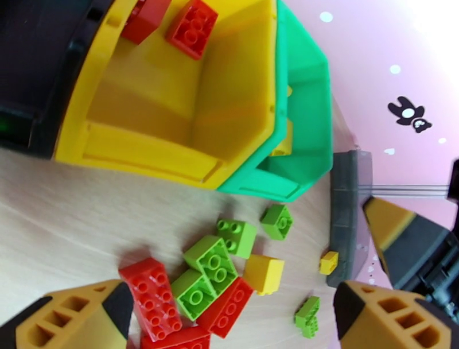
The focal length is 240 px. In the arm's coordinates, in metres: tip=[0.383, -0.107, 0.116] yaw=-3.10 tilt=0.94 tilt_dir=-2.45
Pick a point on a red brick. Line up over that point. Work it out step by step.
Red brick: at (152, 290)
Where the gripper would land: (127, 247)
Offset right in the picture ≈ 0.009 m
Offset up in the picture ≈ -0.030 m
Picture right, in the arm's axes = (cos(yaw), sin(yaw)) = (cos(-3.10), sin(-3.10)) = (-0.999, -0.042)
Picture up, in the arm's axes = (-sin(yaw), cos(yaw)) = (0.042, -0.999)
Move = offset right * picture right + offset up * picture up = 0.009 * (-0.999, -0.042) + (-0.030) * (0.042, -0.999) = (-0.010, 0.030) m
Goal = tip + move = (0.383, -0.107) + (-0.010, 0.030) = (0.373, -0.077) m
Distance to move = sqrt((-0.010)^2 + 0.030^2) = 0.032 m
Lined up before the move (within 0.02 m)? 0.032 >= 0.02, so no
